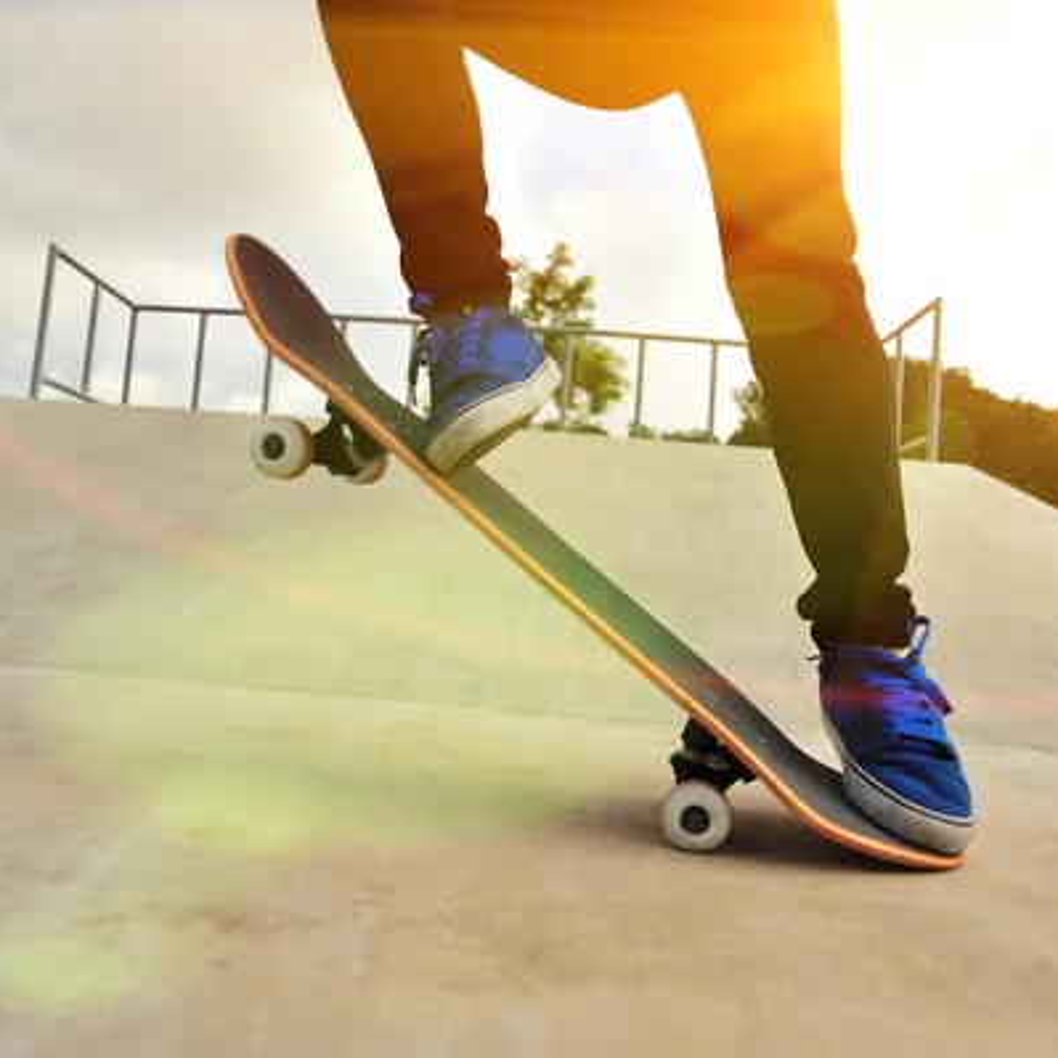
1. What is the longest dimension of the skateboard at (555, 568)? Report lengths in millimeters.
854 mm or so.
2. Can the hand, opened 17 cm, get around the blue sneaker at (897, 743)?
yep
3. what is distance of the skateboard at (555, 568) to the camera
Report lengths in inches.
About 41.1 in from the camera.
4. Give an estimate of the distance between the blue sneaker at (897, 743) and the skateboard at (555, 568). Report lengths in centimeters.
About 32.6 cm apart.
